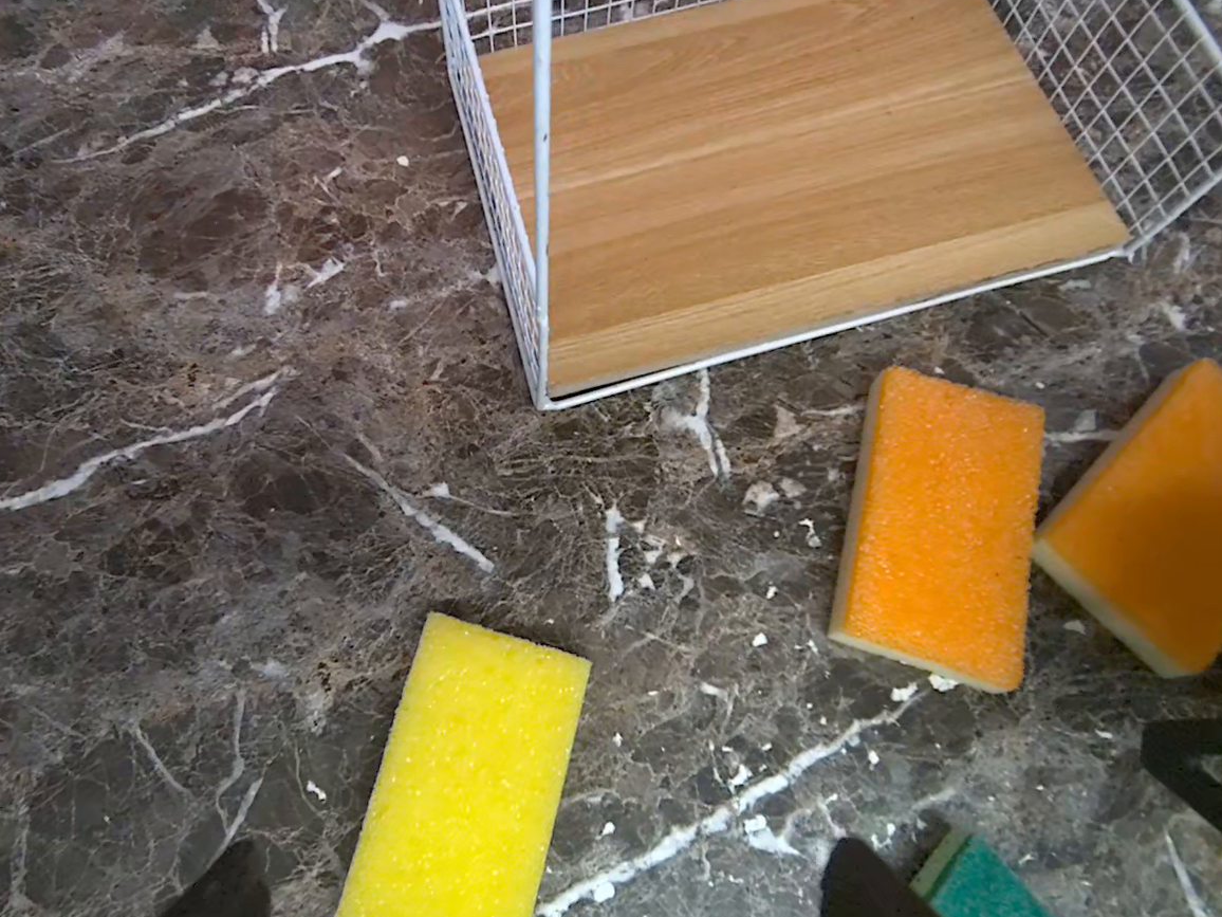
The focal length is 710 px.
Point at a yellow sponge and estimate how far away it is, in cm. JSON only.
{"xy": [461, 808], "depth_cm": 26.6}
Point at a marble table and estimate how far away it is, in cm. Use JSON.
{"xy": [38, 409], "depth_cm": 34.1}
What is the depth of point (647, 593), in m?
0.31
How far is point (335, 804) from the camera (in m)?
0.29
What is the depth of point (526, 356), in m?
0.34
